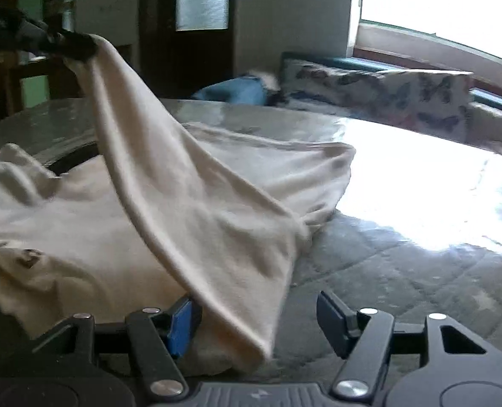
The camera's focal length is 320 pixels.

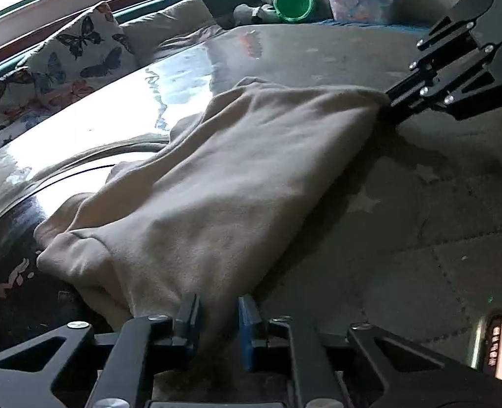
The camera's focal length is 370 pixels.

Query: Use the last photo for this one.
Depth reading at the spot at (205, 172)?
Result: approx. 0.247 m
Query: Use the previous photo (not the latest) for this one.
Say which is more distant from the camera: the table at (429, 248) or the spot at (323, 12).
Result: the spot at (323, 12)
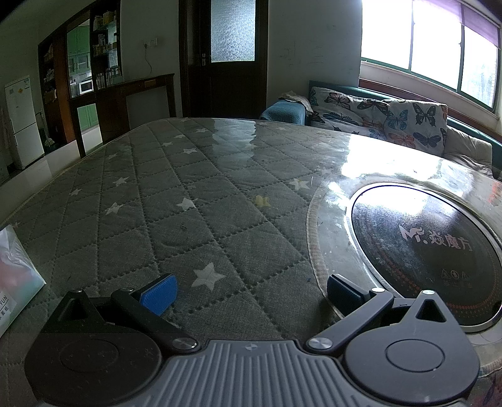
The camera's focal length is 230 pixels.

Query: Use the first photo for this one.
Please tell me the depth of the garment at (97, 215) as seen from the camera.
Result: approx. 0.255 m
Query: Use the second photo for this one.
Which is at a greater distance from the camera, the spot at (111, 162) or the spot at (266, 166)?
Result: the spot at (111, 162)
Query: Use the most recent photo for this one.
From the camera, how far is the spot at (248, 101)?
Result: approx. 2.078 m
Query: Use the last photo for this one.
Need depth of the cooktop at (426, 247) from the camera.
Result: approx. 0.198 m
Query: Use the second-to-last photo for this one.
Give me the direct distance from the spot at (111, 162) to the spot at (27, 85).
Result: approx. 1.550 m
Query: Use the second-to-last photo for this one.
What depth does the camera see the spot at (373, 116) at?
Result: approx. 0.267 m
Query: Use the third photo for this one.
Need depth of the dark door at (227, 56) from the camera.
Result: approx. 1.994 m
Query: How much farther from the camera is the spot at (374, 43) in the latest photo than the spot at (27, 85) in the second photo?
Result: 0.254 m
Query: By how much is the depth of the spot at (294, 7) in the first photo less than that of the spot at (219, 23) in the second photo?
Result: 0.397 m
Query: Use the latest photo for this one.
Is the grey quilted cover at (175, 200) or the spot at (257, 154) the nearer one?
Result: the grey quilted cover at (175, 200)
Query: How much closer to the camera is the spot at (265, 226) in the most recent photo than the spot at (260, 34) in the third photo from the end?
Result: 1.694 m
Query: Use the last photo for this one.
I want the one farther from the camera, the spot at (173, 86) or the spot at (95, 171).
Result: the spot at (173, 86)
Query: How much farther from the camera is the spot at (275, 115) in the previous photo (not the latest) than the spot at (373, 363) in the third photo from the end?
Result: 0.223 m
